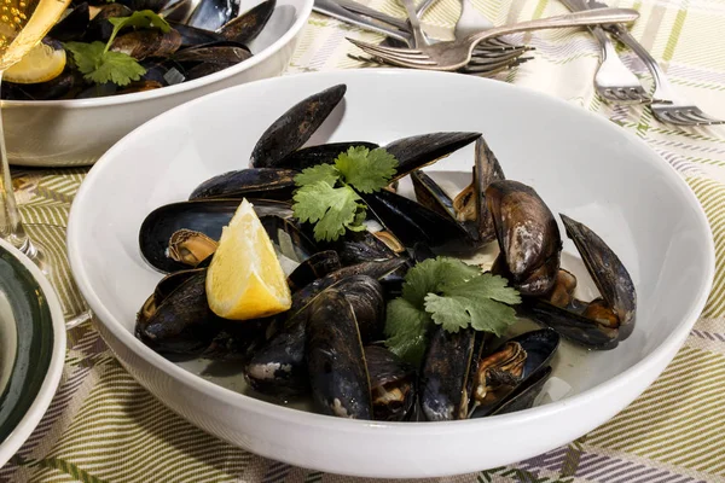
Estimate the distance from the camera to the silver fork located at (468, 45). Report lengths in mm.
596 mm.
In terms of distance from the camera, does the mussel located at (596, 312) exceed point (409, 95)? Reply YES or NO.
NO.
need distance the cilantro sprig located at (446, 304) to the open mussel shell located at (196, 222)
Report lengths in mm.
102 mm.
